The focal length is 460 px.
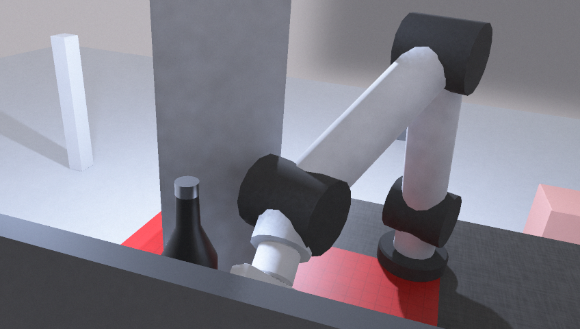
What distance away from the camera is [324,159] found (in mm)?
608

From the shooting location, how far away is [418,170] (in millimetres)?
797

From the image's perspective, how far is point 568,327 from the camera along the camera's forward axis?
80.4cm

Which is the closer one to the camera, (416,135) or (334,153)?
(334,153)

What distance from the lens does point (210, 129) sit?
65.7cm

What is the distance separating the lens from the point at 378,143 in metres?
0.629

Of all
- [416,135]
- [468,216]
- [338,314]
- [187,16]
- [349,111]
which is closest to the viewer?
[338,314]

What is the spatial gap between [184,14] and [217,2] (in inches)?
1.79

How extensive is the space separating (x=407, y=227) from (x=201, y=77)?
486 mm

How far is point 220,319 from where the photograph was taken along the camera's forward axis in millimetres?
257

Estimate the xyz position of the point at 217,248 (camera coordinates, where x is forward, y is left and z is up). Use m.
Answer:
(0.746, 0.118, -0.137)

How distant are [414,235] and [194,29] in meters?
0.557

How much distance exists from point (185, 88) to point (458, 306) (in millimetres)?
616

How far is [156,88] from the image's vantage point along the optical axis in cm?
61.9

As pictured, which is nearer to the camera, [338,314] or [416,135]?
[338,314]

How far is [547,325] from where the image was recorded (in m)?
0.806

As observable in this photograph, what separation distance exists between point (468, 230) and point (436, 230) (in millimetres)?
291

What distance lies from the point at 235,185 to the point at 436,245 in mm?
409

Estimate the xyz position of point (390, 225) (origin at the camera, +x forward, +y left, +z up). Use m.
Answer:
(0.903, -0.199, -0.120)

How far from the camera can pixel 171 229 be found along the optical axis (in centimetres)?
71.5

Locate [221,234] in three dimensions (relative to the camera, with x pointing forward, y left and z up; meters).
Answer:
(0.736, 0.111, -0.112)

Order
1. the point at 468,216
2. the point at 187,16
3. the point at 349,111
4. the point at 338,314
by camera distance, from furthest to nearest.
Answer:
the point at 468,216, the point at 349,111, the point at 187,16, the point at 338,314

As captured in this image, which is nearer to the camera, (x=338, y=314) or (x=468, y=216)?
(x=338, y=314)
